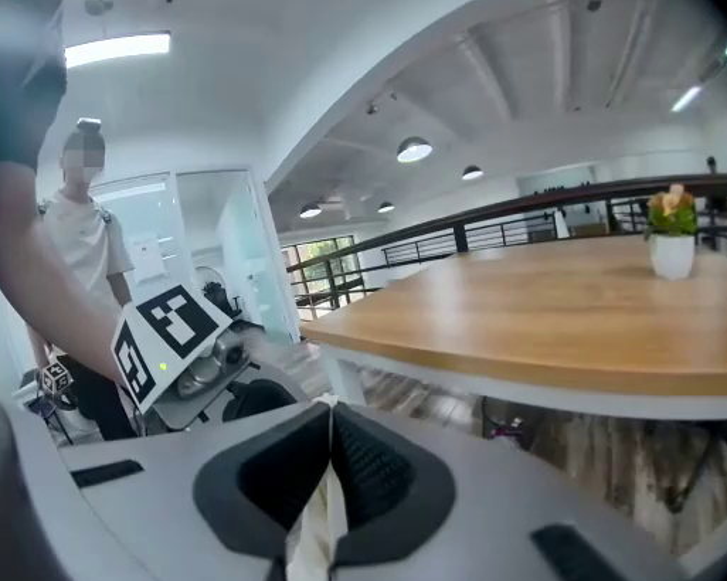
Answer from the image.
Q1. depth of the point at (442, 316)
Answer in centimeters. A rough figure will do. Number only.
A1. 35

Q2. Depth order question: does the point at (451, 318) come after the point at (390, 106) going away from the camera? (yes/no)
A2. no

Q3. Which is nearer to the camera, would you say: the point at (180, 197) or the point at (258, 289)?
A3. point at (180, 197)

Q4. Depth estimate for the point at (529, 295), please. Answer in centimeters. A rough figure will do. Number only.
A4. 34

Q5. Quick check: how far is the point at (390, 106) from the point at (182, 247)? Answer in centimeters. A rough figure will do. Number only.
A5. 391

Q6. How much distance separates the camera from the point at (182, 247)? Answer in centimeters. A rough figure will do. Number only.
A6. 175

